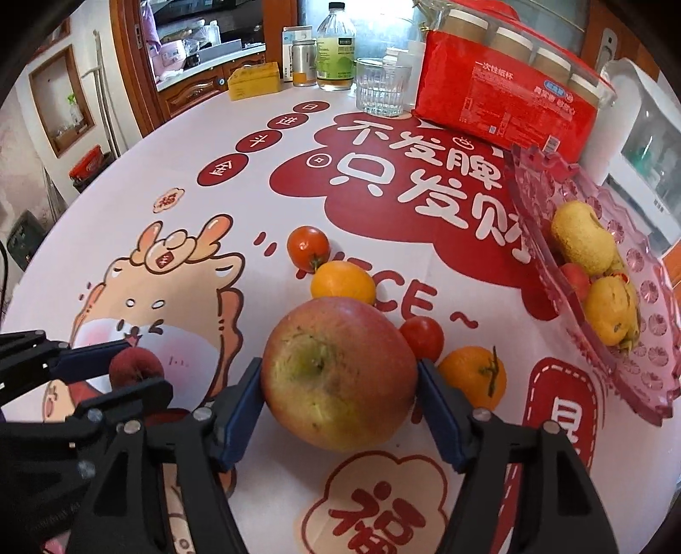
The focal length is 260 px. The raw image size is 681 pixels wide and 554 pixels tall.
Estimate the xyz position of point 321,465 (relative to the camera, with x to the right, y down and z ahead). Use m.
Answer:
(-0.010, 0.088, 0.111)

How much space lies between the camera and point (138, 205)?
0.698ft

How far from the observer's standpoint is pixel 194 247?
0.180m

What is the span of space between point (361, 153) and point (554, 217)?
0.675 feet

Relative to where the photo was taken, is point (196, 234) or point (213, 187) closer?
point (196, 234)

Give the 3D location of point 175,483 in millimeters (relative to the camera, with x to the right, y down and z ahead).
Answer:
(-95, 109, 96)

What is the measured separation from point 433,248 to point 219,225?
0.170 metres

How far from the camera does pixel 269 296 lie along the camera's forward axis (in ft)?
0.523

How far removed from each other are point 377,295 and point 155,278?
16.8 cm

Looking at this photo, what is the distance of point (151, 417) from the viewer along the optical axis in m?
0.114

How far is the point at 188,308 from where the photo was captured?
153 mm

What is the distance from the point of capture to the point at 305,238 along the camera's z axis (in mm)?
154

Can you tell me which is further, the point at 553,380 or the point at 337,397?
the point at 553,380

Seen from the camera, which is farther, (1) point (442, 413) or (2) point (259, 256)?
(2) point (259, 256)

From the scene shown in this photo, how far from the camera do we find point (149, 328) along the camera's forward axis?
0.144 metres

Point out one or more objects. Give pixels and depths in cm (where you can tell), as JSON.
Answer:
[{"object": "yellow tin", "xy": [253, 81], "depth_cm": 35.1}, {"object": "big red-green apple", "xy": [338, 375], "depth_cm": 8.3}, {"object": "smaller tomato", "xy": [421, 338], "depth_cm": 12.6}, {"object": "mandarin", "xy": [473, 376], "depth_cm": 10.4}, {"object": "bottle", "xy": [336, 51]}, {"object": "white appliance", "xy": [647, 141]}]

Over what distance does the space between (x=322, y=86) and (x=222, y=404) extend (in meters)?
0.532

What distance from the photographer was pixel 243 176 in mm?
227
